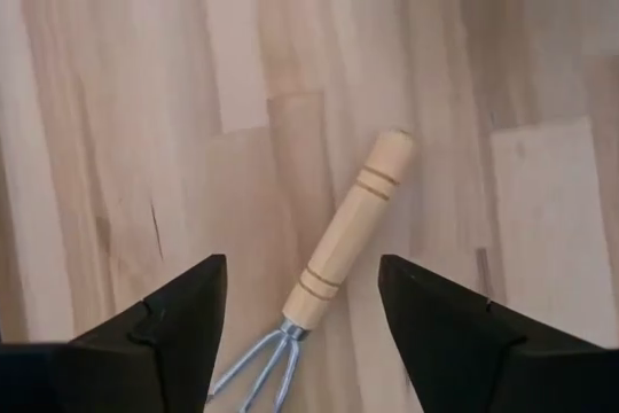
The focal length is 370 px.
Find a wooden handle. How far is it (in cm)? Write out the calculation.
Position in the image: (359, 212)
Opposite edges: (296, 324), (405, 133)
Span in the image = √((405 - 296)² + (324 - 133)²) = 220 px
True span ≈ 9.2 cm
Distance = focal length · true span / span in the image = 370 · 9.2 / 220 = 15.5 cm
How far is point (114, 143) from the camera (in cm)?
18.1
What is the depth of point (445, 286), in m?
0.082
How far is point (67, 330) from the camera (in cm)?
18.5
